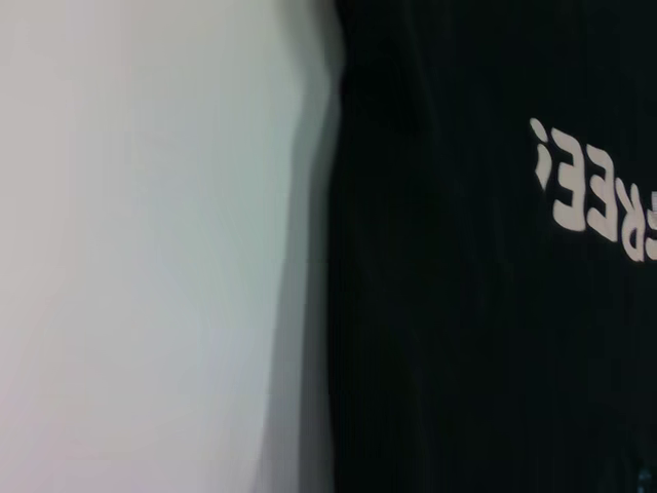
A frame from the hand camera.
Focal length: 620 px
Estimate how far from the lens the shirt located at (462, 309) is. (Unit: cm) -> Roughly 24 centimeters
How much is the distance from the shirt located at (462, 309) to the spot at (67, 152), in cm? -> Roughly 15 centimeters
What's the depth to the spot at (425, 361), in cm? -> Roughly 22 centimeters
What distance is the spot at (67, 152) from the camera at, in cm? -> Roughly 15 centimeters
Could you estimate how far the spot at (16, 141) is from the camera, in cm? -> Roughly 15 centimeters
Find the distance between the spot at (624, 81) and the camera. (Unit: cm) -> Roughly 41 centimeters
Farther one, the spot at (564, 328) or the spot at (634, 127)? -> The spot at (634, 127)
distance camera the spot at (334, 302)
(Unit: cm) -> Roughly 20 centimeters
